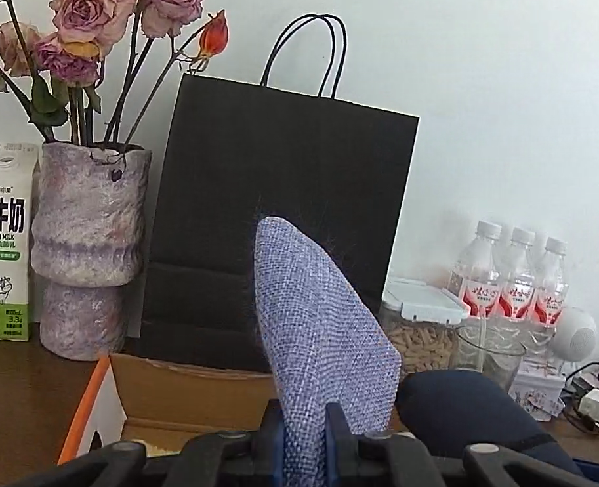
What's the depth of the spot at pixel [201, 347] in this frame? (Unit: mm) 522 millimetres
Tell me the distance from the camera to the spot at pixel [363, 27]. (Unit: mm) 581 millimetres
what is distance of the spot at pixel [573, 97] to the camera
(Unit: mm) 628 millimetres
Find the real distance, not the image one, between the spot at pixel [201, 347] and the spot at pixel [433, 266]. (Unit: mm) 332 millimetres
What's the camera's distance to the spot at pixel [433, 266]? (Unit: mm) 657 millimetres
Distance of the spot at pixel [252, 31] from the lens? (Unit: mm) 567 millimetres
